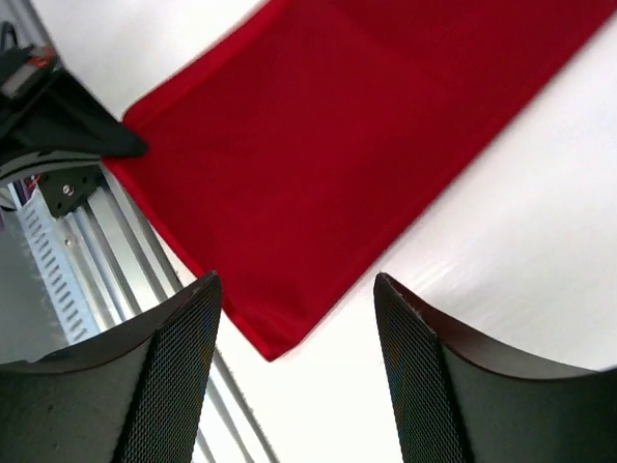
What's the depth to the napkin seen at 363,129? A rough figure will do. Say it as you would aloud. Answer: three hundred thirteen millimetres
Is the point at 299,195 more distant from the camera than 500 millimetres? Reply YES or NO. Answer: NO
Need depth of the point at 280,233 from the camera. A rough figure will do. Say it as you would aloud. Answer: three hundred twenty-three millimetres
